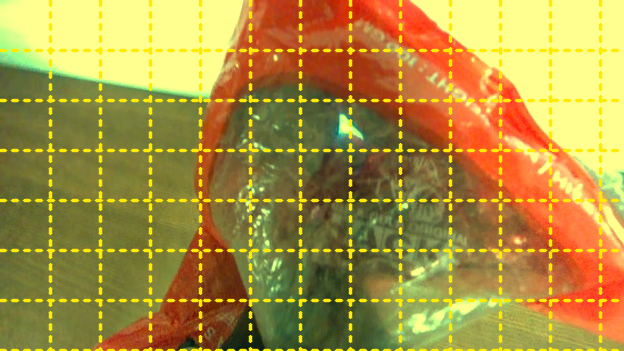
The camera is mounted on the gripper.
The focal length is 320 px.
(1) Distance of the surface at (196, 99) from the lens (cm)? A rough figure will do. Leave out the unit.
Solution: 37
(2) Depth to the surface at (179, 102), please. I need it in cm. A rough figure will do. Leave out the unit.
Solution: 38
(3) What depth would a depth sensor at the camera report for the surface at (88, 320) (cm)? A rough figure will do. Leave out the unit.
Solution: 29
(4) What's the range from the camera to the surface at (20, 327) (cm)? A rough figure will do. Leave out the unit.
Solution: 30
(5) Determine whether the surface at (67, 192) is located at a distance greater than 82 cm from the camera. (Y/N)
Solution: N
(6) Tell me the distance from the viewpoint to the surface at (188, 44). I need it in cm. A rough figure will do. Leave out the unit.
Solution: 30
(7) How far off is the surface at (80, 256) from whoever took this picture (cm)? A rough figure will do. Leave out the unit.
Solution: 32
